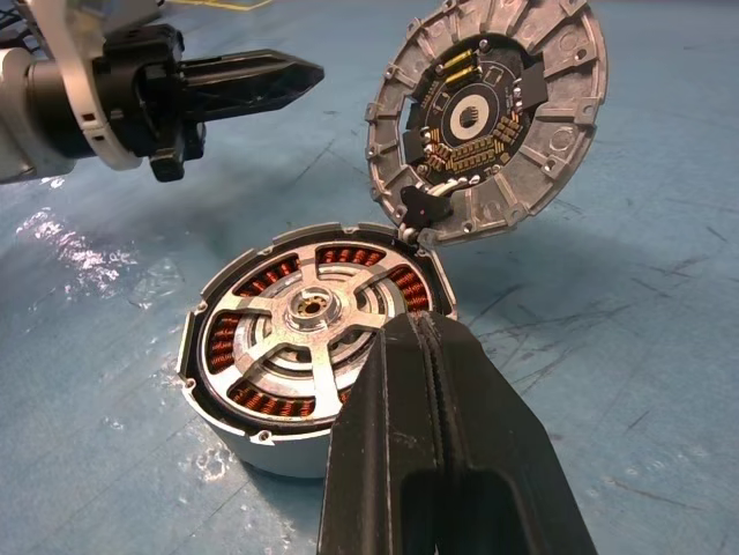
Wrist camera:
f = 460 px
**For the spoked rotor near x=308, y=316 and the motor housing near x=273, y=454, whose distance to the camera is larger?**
the spoked rotor

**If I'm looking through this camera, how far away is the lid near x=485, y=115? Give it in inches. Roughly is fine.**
6 inches

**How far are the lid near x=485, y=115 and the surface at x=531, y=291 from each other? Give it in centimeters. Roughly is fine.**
7 centimeters

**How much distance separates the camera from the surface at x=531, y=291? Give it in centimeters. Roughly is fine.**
18 centimeters

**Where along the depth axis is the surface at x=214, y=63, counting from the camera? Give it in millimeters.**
250 millimeters

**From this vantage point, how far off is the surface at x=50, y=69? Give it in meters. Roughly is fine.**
0.23 meters

